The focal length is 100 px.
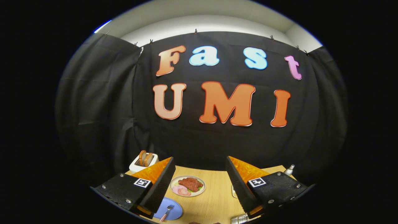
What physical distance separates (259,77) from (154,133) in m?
0.998

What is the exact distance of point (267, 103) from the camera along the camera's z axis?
58.0 centimetres

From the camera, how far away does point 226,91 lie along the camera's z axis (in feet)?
2.103

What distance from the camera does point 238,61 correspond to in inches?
23.26

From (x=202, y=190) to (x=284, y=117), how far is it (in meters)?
0.754

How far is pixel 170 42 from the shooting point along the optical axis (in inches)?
27.21

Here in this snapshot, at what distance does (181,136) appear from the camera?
0.773 m

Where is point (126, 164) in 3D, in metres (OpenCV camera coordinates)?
(-0.758, 0.559, 0.691)

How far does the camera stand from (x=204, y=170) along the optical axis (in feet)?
2.023

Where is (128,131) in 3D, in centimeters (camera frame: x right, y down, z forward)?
(-68.6, 17.2, 76.7)

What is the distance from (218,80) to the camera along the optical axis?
2.119 ft

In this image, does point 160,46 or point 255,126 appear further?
point 160,46

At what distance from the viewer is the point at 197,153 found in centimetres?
75.7

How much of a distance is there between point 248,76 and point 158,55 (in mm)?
805

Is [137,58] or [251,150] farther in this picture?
[137,58]

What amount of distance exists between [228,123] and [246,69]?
457 mm

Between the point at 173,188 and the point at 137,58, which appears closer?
the point at 173,188

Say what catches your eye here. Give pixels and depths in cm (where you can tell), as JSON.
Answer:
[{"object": "white round plate", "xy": [200, 189], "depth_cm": 40.2}, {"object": "small white bottle", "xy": [289, 169]}, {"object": "white toaster", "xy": [136, 164], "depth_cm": 35.7}, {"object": "table", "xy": [214, 199]}, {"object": "blue plate", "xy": [174, 213]}]
